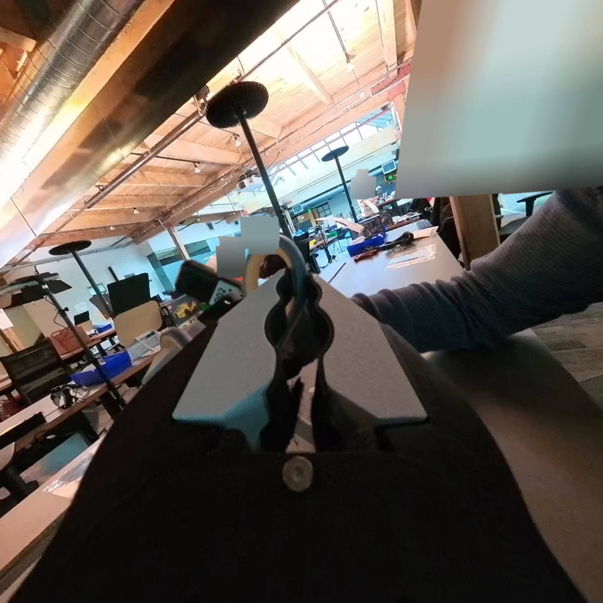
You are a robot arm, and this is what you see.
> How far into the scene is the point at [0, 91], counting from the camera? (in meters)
2.433 m.
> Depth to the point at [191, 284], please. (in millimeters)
323 mm.
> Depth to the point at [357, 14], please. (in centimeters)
345.5 cm.
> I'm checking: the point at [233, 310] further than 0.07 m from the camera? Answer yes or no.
Yes.
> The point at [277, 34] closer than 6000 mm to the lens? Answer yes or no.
Yes.
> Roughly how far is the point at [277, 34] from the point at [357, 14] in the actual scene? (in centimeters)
132.0 cm.
